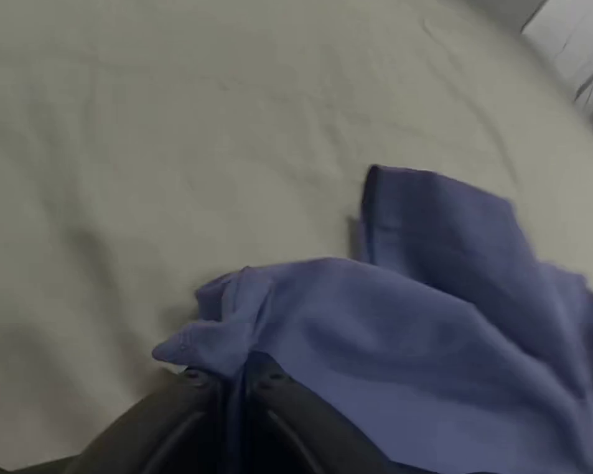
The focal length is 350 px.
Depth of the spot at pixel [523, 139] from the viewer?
39.6 cm

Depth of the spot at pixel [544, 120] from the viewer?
52.9 cm

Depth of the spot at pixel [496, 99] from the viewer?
38.5 cm

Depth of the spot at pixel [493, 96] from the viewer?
37.9 cm

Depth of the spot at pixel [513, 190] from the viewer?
31.4 cm

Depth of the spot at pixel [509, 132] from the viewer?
36.7 cm

